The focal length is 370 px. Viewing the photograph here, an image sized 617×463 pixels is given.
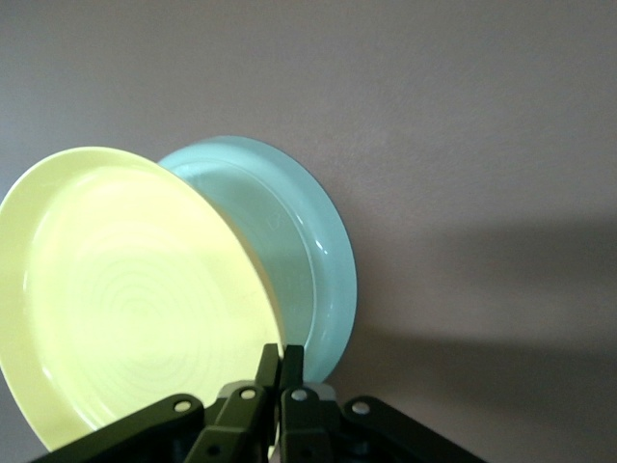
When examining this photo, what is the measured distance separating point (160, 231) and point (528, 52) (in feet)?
0.623

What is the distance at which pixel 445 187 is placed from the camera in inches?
7.39

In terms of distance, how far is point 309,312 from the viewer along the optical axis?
20.6 centimetres

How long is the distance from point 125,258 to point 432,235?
6.27 inches

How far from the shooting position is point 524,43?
6.59 inches

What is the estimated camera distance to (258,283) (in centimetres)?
15.4

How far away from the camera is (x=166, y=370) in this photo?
195 millimetres

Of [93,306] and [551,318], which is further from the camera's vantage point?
[93,306]

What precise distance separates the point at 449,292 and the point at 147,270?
0.155m

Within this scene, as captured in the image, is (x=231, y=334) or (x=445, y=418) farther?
(x=445, y=418)

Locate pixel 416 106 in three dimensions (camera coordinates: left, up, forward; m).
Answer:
(-0.054, 0.064, 0.190)

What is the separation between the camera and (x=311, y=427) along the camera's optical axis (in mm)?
99

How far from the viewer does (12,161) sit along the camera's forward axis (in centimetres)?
33.8

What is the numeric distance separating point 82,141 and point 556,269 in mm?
334

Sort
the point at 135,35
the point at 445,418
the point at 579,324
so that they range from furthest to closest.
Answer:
the point at 135,35, the point at 445,418, the point at 579,324

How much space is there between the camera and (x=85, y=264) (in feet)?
0.668

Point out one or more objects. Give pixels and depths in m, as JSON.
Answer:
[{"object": "yellow plate", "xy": [124, 290], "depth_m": 0.198}, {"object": "green plate", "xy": [308, 251], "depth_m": 0.206}]

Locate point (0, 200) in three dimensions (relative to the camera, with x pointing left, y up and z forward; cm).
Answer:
(29.2, 3.1, 34.8)
